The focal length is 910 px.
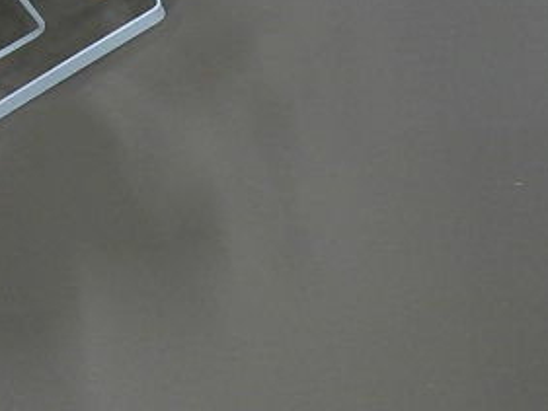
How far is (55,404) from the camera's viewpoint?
439mm

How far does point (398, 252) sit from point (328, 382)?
0.237 ft

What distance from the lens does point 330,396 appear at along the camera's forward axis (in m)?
0.43

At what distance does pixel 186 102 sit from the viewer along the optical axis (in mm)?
470

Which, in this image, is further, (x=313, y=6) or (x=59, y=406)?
(x=313, y=6)

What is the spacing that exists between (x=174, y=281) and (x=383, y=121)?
0.13 meters

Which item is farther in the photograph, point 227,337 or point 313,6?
point 313,6

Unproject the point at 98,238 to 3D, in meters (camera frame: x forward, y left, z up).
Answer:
(0.456, 0.087, -0.016)

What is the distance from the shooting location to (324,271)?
446 mm

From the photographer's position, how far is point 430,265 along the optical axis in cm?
44.3

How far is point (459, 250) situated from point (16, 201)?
22.2 centimetres

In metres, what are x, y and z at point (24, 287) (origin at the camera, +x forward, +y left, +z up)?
(0.453, 0.122, -0.040)

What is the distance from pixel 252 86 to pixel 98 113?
0.08 meters

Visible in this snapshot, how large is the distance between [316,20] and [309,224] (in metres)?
0.11

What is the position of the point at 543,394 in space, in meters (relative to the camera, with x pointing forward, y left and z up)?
(0.426, -0.128, -0.090)

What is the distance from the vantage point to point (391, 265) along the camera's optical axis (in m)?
0.44

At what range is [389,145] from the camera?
0.46m

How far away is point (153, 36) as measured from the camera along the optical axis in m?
0.48

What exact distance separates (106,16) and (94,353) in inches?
6.90

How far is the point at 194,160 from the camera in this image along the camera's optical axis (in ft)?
1.52
